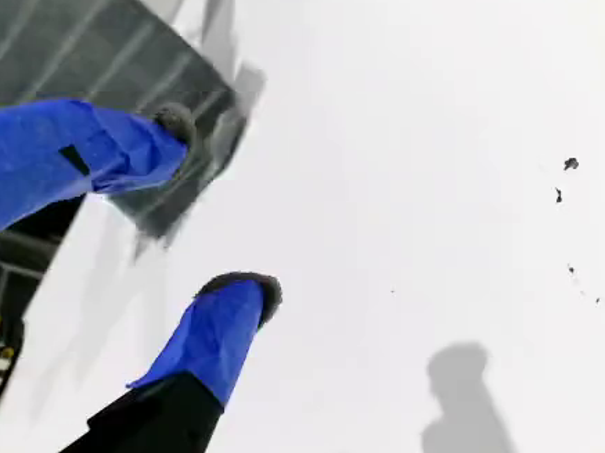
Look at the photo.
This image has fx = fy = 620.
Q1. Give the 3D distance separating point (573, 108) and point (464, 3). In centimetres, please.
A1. 7.7cm

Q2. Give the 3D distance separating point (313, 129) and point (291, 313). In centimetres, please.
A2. 9.1cm

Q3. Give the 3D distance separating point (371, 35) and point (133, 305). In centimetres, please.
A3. 26.9cm

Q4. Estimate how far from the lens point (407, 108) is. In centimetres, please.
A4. 23.1cm

